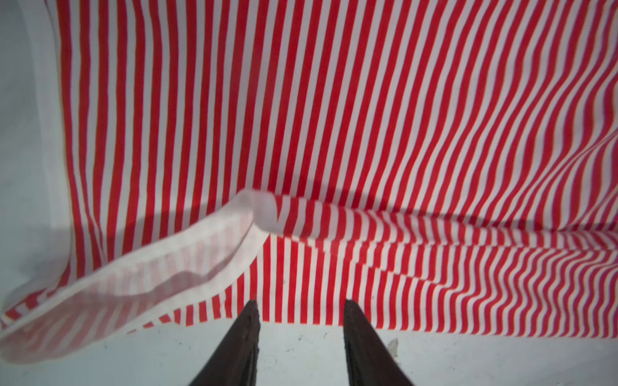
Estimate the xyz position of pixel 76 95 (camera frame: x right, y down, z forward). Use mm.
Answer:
(-130, -50, 122)

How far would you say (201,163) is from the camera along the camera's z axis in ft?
0.440

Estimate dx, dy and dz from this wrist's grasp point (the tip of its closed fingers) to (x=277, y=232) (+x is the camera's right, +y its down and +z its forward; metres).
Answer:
(-0.018, -0.026, 0.041)

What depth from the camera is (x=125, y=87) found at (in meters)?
0.122

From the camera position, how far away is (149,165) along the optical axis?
0.133 meters

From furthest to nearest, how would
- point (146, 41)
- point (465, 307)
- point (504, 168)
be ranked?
point (465, 307) → point (504, 168) → point (146, 41)

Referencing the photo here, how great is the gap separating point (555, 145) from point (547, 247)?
68 mm

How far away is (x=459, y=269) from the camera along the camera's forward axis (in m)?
0.159

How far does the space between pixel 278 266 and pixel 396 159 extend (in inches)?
4.12

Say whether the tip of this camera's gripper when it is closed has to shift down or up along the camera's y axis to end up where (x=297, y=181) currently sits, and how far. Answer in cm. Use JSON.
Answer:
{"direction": "up", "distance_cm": 5.6}

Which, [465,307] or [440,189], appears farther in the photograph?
[465,307]

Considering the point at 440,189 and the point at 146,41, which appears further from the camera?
the point at 440,189

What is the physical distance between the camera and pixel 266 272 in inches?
6.02

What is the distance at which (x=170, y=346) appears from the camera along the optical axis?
0.537 feet

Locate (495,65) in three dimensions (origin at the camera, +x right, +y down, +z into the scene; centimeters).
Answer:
(11.4, -7.0, 12.9)

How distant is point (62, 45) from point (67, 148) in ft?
0.172

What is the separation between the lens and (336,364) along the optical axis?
0.176m

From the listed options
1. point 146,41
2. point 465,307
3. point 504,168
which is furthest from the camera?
point 465,307

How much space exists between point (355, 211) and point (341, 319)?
82 mm

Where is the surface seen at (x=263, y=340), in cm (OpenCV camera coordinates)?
(-3.3, 10.9, 16.7)

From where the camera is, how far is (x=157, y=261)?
145 mm

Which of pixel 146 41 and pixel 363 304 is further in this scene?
pixel 363 304

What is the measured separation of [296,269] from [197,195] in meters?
0.081

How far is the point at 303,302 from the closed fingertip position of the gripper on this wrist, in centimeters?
7.1

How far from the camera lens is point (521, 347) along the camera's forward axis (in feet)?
0.597

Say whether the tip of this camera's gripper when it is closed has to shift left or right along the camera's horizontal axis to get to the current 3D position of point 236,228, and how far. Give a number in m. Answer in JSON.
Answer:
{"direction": "left", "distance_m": 0.045}

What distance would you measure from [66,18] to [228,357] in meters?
0.174
